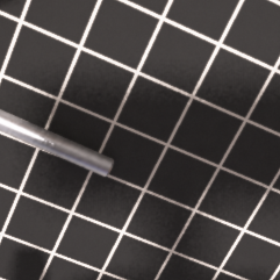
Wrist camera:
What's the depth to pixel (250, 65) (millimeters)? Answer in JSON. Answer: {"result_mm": 137}
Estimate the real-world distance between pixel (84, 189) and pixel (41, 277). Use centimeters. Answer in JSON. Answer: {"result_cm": 3.2}
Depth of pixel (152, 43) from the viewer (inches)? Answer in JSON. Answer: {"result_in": 5.4}
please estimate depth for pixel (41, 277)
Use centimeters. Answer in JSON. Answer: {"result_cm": 17.0}
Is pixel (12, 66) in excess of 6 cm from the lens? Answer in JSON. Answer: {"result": true}
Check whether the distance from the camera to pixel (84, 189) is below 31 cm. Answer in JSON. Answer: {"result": true}
